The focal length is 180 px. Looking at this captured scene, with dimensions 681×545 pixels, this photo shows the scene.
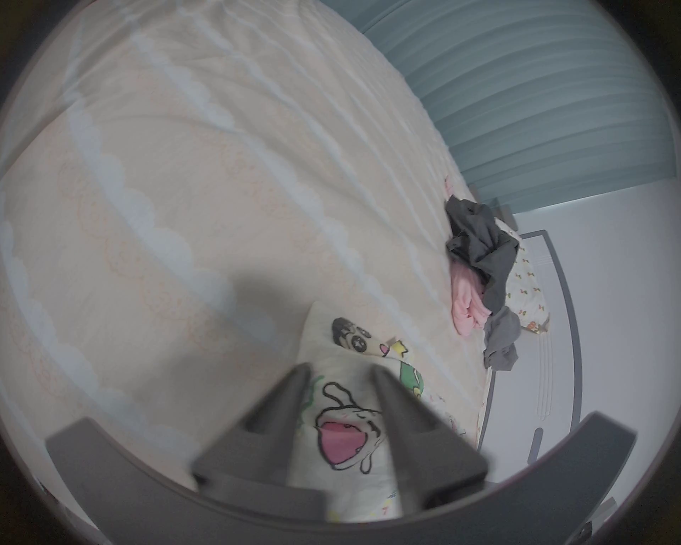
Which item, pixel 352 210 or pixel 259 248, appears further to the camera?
pixel 352 210

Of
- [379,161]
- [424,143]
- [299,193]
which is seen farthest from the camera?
[424,143]

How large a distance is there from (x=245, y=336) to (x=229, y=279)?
29mm

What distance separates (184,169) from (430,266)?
280 mm

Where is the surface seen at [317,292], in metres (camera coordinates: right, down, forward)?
(-0.014, 0.013, 0.116)

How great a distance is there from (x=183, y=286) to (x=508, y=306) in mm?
907

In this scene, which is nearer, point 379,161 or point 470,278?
point 379,161

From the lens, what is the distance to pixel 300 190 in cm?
11.9

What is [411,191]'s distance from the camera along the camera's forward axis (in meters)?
0.257

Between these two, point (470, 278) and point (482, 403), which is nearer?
point (470, 278)

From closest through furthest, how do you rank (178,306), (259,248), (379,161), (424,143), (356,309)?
1. (178,306)
2. (259,248)
3. (356,309)
4. (379,161)
5. (424,143)

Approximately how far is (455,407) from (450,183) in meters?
0.592

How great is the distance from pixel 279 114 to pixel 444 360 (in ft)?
1.187

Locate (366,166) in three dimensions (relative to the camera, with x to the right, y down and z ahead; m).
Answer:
(0.029, -0.115, 0.183)

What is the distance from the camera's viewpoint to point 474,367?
0.399 metres

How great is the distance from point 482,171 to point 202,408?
1.712m

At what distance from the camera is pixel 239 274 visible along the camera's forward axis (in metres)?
0.085

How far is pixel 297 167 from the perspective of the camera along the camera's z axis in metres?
0.120

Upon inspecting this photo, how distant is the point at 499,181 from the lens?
1.048m

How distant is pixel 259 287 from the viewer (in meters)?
0.091

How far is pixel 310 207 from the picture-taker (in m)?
0.123

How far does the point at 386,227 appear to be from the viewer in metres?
0.184

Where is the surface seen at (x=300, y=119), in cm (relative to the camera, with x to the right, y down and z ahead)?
(-3.4, -13.5, 13.1)
